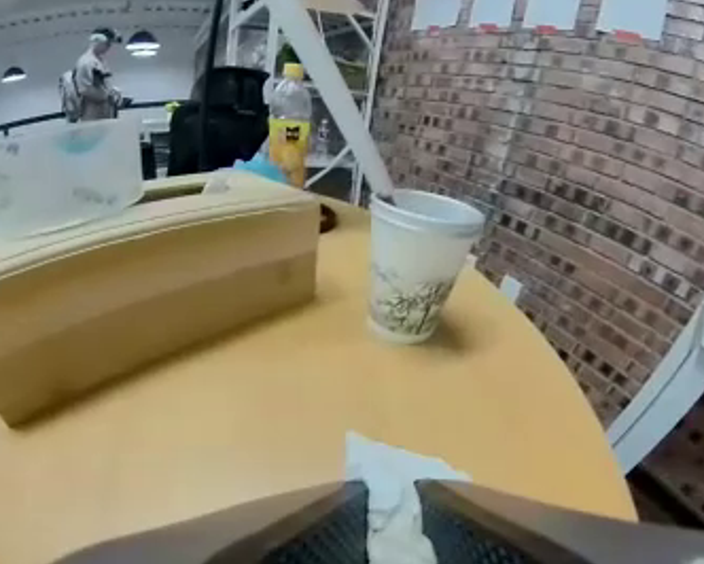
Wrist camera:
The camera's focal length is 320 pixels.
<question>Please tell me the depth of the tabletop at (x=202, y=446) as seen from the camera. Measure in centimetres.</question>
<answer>13.7</answer>
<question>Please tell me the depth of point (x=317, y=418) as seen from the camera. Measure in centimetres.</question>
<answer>16.0</answer>
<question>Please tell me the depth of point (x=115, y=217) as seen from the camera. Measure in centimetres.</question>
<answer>16.0</answer>
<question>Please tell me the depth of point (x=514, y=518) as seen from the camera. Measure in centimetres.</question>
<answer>6.2</answer>
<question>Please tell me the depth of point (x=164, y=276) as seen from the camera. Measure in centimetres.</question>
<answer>17.0</answer>
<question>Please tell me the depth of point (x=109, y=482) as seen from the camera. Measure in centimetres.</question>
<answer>11.0</answer>
